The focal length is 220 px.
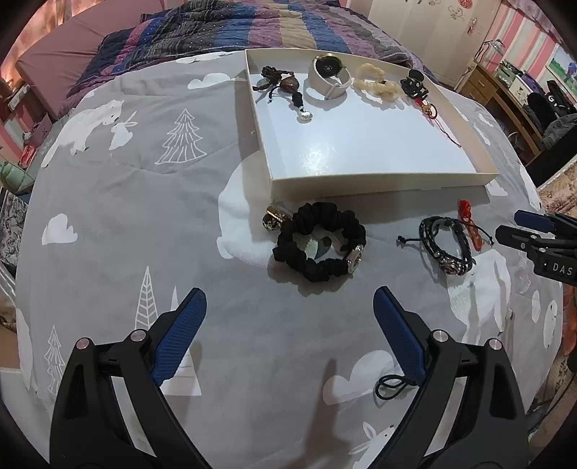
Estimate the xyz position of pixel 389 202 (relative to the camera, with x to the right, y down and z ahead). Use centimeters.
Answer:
(9.5, -2.6, 19.3)

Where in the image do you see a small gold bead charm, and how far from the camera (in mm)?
(272, 218), 162 mm

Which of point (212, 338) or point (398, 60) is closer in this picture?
point (212, 338)

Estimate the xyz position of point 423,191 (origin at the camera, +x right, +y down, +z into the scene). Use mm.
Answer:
(144, -41, 205)

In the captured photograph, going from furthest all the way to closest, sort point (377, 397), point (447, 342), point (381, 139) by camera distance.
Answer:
point (381, 139) > point (377, 397) > point (447, 342)

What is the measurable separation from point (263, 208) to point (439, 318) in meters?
0.186

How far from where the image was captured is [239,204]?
17.5cm

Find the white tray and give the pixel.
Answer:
[378, 180]

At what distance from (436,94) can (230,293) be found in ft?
1.431

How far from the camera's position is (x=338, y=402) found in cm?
12.5

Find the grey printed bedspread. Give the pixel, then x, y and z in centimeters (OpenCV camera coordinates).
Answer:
(126, 202), at (-14.8, -2.5, 16.3)

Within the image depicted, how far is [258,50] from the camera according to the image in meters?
0.232

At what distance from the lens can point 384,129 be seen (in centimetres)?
23.5

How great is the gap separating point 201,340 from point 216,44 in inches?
44.56

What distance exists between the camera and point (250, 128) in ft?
0.682

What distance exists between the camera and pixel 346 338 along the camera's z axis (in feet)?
0.477

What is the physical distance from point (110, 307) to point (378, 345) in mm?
214

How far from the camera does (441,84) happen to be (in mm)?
1927

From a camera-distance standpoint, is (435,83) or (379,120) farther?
(435,83)

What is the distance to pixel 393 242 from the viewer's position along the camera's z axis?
17.8 centimetres

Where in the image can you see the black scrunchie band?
(319,245)
